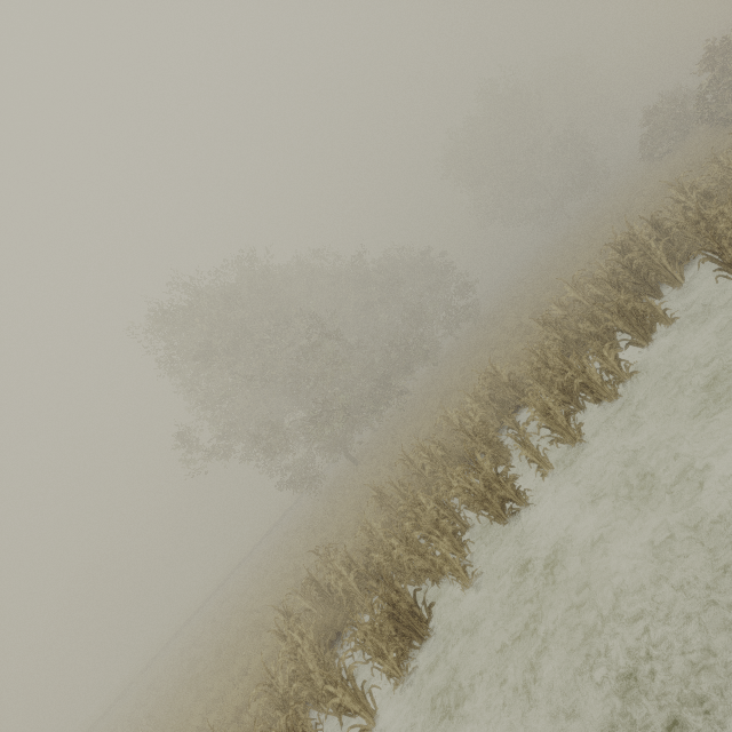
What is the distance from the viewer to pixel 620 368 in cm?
845

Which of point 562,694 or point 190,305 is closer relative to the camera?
point 562,694

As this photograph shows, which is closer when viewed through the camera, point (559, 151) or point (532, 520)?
point (532, 520)

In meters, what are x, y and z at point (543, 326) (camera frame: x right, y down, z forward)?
(5.86, -1.30, 12.05)

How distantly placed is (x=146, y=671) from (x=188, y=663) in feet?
43.7

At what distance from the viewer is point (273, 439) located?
901 inches

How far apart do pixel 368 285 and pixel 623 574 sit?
26948 millimetres

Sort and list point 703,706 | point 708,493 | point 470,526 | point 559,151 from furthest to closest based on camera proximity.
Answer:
point 559,151 → point 470,526 → point 708,493 → point 703,706

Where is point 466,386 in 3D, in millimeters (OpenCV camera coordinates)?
(5238, 1048, 19156)

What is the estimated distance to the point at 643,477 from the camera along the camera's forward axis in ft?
21.6

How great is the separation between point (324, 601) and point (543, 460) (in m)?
7.48

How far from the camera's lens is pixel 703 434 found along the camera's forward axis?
6312 mm

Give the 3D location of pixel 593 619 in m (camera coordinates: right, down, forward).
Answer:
(3.34, 3.73, 5.39)

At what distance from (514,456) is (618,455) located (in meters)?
3.20

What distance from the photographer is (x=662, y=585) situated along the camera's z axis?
500 centimetres

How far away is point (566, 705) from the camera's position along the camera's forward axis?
4781 mm

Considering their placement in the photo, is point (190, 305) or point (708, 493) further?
point (190, 305)

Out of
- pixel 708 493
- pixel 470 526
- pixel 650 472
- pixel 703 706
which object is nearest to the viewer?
pixel 703 706

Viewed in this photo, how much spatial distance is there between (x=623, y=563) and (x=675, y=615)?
3.63 feet
